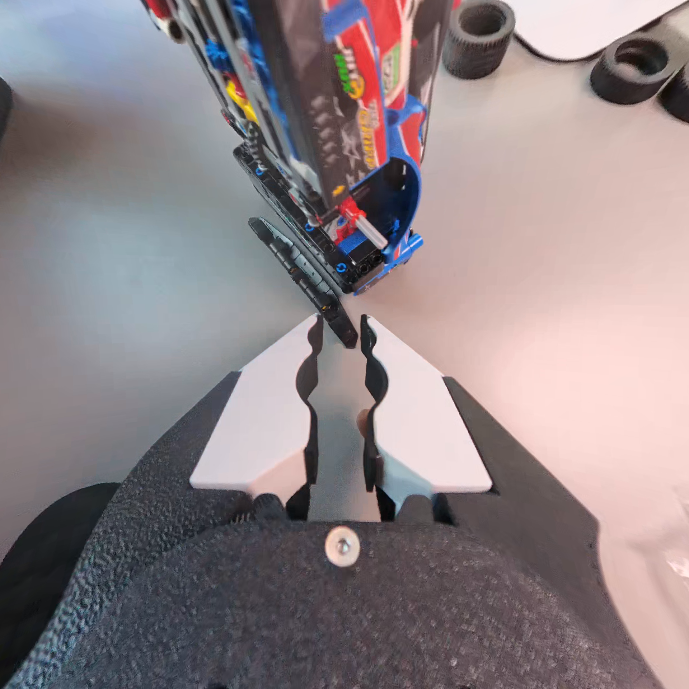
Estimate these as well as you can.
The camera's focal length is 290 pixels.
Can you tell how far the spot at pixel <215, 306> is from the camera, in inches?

about 7.4 in

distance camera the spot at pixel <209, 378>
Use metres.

about 0.177 m

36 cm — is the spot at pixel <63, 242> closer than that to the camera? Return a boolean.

true

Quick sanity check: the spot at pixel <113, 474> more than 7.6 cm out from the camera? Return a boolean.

true

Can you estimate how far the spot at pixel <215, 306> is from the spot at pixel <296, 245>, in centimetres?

about 6.6 cm

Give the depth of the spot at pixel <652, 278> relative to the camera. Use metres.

about 0.164 m

